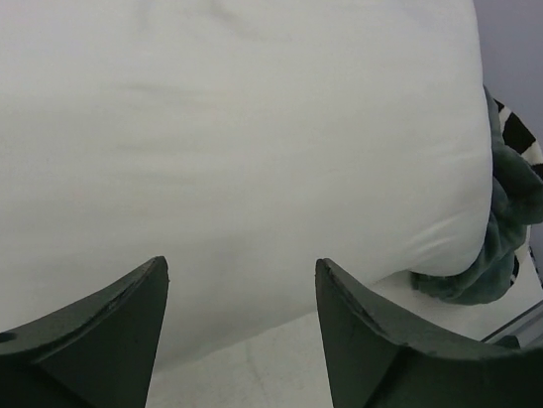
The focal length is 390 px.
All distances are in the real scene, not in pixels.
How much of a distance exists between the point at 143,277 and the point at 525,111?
2.581 feet

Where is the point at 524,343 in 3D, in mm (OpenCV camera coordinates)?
(383, 211, 590)

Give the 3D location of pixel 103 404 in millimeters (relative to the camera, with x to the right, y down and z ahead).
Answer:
(-38, 45, 84)

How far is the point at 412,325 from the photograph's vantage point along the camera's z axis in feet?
0.277

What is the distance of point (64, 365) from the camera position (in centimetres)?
6.7

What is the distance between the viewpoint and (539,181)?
1.436 ft

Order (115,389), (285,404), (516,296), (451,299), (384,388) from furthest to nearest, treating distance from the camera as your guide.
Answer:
(516,296) → (451,299) → (285,404) → (115,389) → (384,388)

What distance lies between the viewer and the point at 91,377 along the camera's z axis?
0.256ft

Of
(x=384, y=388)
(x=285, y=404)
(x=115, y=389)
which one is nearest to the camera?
(x=384, y=388)

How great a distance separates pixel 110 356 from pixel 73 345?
1.9 centimetres

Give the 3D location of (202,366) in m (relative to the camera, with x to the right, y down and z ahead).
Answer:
(-0.062, 0.147, 0.345)

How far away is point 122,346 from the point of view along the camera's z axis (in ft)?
0.315

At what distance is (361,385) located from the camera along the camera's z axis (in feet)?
0.282

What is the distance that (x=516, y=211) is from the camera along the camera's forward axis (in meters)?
0.448

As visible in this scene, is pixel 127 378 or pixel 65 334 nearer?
pixel 65 334

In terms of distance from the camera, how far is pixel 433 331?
82 millimetres

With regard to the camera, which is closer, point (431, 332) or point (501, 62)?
point (431, 332)

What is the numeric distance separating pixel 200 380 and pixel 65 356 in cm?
30.3

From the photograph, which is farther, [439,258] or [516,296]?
[516,296]

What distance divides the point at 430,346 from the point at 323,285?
66mm

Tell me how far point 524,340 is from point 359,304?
0.641 meters

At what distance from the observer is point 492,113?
0.472 metres

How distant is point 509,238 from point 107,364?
1.607ft
